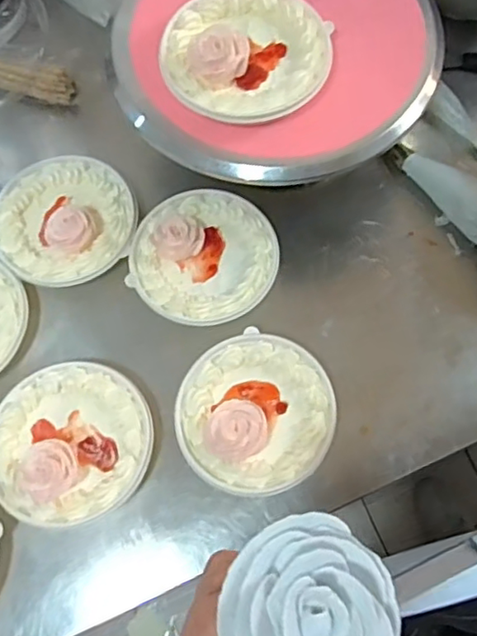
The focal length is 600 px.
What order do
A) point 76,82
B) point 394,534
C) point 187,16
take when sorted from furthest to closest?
point 394,534 > point 76,82 > point 187,16

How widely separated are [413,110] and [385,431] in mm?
285

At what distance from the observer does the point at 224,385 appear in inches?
21.19

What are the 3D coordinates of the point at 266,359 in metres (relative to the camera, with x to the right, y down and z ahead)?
(0.028, 0.036, 0.540)

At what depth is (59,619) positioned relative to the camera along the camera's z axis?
1.675 feet

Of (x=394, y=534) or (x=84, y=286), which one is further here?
(x=394, y=534)

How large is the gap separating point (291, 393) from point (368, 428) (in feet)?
0.251

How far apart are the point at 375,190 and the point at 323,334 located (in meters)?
0.170

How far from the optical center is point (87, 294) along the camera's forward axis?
580 mm

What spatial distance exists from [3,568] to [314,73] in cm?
47.6

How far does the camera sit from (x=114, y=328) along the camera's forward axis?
57.6cm

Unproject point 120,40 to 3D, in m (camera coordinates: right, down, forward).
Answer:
(-0.100, -0.244, 0.535)

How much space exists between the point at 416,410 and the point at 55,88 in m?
0.489

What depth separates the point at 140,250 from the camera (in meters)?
0.583

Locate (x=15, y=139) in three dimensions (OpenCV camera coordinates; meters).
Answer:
(-0.252, -0.206, 0.717)

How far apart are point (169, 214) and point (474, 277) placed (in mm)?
307

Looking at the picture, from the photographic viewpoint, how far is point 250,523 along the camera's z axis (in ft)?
1.691

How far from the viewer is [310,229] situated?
23.95 inches

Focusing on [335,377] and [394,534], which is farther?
[394,534]

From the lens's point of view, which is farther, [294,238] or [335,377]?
[294,238]

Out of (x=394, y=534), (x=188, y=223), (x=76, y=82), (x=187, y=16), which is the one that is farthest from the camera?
(x=394, y=534)

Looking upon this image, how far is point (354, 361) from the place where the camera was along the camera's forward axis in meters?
0.547

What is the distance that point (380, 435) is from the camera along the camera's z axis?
52.9 cm
